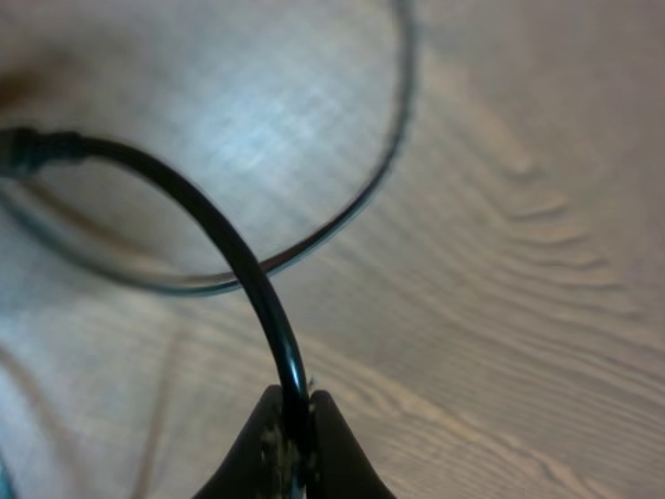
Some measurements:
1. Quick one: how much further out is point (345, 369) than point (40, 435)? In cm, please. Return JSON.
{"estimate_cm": 5.6}
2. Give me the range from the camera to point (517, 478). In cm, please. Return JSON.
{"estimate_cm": 33.6}
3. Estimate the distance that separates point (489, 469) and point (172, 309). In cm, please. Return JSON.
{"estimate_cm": 25.9}
